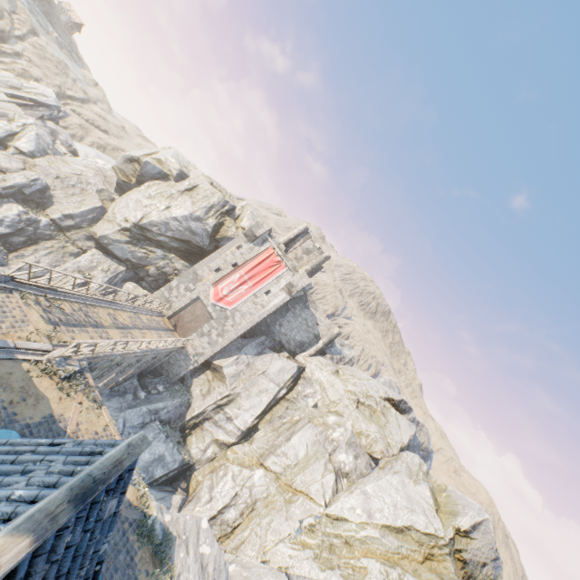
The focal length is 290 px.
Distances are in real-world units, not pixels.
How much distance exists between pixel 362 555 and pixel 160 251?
3109 centimetres

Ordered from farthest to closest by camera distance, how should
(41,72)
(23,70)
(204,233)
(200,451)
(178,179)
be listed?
(41,72) > (23,70) > (178,179) > (204,233) > (200,451)

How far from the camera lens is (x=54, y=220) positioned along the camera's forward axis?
29.3 metres

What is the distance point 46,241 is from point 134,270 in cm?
812

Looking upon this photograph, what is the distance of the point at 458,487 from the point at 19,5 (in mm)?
121678

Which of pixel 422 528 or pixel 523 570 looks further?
pixel 523 570

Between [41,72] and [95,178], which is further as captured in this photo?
[41,72]

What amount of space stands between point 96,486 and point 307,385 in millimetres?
29813

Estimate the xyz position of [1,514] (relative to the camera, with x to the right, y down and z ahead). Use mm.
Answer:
(-1627, 1264, 1635)

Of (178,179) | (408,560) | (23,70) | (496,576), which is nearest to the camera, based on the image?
(408,560)

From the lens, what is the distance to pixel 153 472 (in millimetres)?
21750

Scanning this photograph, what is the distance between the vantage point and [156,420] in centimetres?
2497

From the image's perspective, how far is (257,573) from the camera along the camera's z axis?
14219 millimetres

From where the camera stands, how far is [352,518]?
18.2 meters

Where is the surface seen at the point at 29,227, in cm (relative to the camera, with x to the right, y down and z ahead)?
(-2490, -593, 2772)

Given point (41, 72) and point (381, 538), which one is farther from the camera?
point (41, 72)

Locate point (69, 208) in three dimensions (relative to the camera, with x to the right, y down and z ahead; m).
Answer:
(-23.24, -8.54, 30.55)

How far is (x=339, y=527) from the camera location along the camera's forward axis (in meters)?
18.0

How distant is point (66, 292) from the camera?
1627 centimetres

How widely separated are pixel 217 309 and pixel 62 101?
48837 mm

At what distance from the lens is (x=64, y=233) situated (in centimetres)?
2998

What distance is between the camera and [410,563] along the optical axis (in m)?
17.2

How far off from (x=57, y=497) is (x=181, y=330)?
101 ft
